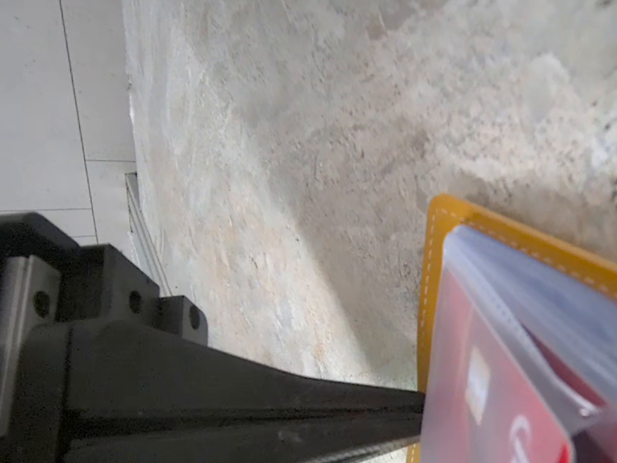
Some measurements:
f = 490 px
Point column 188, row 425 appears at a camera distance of 0.11 meters.
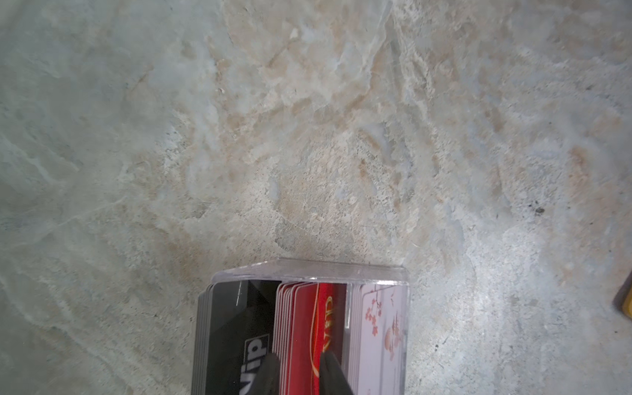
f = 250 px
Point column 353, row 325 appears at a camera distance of 0.13 meters.
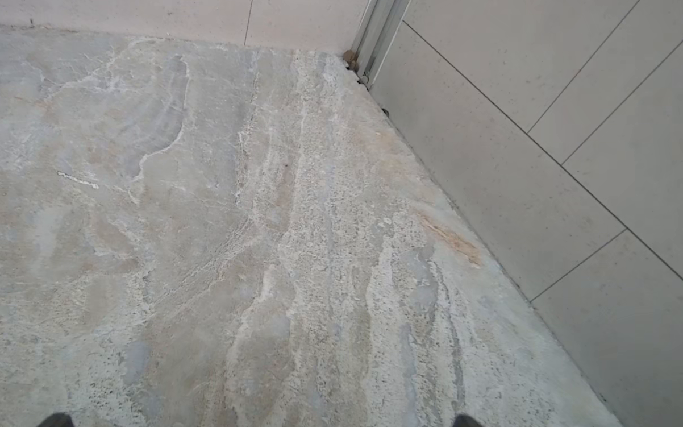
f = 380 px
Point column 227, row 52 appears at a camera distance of 0.38 meters.
